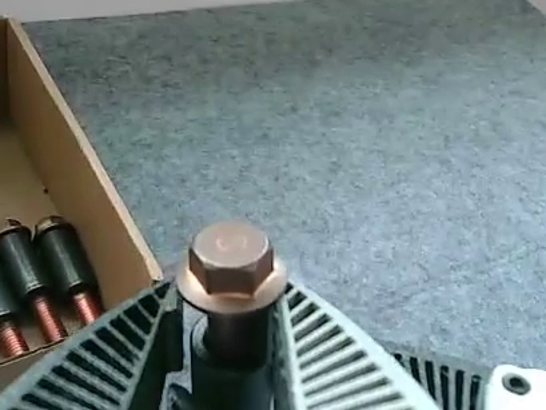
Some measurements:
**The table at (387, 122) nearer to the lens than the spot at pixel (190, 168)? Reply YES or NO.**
NO.

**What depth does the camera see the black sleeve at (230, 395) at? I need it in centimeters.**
Around 11.4 cm.

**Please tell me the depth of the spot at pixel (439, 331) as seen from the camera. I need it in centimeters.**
Around 32.1 cm.

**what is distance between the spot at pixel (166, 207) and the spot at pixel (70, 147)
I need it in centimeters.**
Around 8.4 cm.

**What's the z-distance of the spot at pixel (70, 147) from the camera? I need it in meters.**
Around 0.256 m.

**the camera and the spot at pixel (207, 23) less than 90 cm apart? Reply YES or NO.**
YES.

